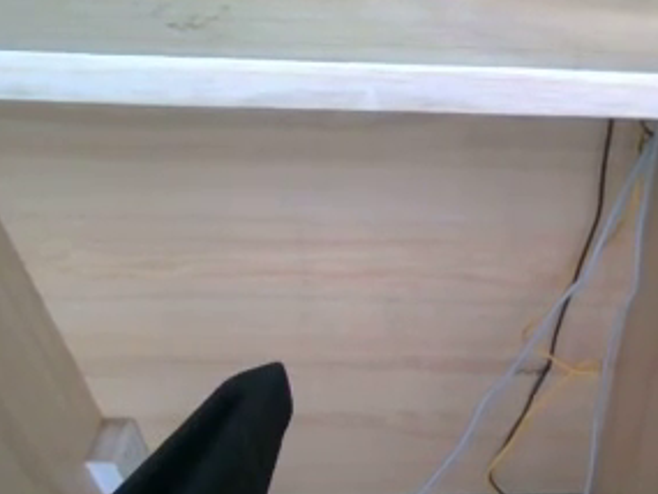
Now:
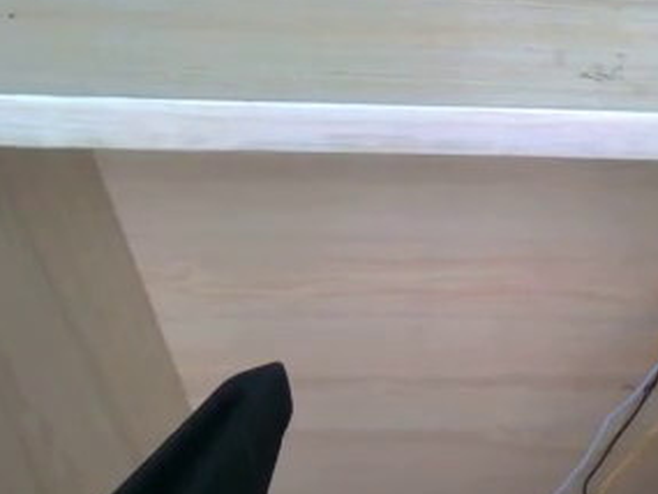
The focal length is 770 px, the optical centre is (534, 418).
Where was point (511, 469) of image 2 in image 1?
[416, 453]
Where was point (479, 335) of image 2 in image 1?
[363, 317]
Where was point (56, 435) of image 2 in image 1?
out of view
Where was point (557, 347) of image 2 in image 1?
[443, 329]
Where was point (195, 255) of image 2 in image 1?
[68, 233]
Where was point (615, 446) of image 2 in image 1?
[517, 431]
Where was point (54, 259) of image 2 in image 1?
out of view
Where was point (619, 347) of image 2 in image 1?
[506, 330]
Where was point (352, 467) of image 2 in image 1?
hidden
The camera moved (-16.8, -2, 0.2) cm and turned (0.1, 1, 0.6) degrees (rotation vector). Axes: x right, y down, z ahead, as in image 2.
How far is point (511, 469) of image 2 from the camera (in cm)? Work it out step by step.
Match in image 1: (416, 453)
Lens distortion: small
With the camera's turn undone = (416, 453) rotated by (-0.1, -1, -0.6) degrees = (403, 456)
Shift in x = 403 - 511 = -108 px
Pixels from centre = 403 - 534 = -131 px
Depth = (focal length × move right - pixels from centre × move ahead) / shift = (770 × (-16.8) - (-131) × 0.2) / (-108) = (-12936 - (-26.2)) / (-108) = -12909.8 / (-108) = 119.5 cm
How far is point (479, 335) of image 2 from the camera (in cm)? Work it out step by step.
Match in image 1: (363, 317)
Lens distortion: small
With the camera's turn undone = (363, 317) rotated by (-0.1, -1, -0.6) degrees = (348, 320)
Shift in x = 348 - 479 = -131 px
Pixels from centre = 348 - 534 = -186 px
Depth = (focal length × move right - pixels from centre × move ahead) / shift = (770 × (-16.8) - (-186) × 0.2) / (-131) = (-12936 - (-37.2)) / (-131) = -12898.8 / (-131) = 98.5 cm
